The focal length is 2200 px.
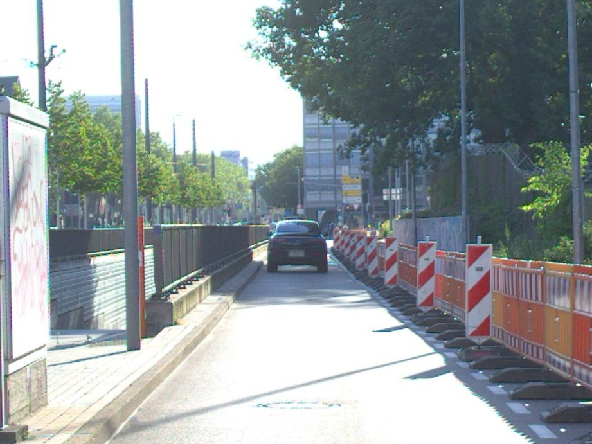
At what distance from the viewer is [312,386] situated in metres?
20.6

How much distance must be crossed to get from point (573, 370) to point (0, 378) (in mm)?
7036

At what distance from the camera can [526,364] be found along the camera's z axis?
74.2 feet

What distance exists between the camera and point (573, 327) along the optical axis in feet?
65.1

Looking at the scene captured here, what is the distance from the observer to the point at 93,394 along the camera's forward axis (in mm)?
18052

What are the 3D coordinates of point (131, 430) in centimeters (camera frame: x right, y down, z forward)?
(-115, 145, 1544)

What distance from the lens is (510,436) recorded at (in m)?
15.7

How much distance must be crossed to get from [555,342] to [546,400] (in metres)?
3.06

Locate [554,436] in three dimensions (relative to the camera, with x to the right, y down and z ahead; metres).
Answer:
(1.84, 1.52, 15.62)

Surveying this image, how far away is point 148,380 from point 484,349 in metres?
8.21

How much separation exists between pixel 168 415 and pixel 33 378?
2.52 meters

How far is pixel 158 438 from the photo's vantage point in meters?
15.6

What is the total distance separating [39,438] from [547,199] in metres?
48.6

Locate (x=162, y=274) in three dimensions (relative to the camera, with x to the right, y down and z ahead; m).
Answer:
(-1.72, 0.67, 28.63)

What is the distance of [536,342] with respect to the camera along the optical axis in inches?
909

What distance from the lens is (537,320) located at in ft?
75.3

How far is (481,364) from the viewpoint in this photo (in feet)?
78.9

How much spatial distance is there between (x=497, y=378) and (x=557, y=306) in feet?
3.93
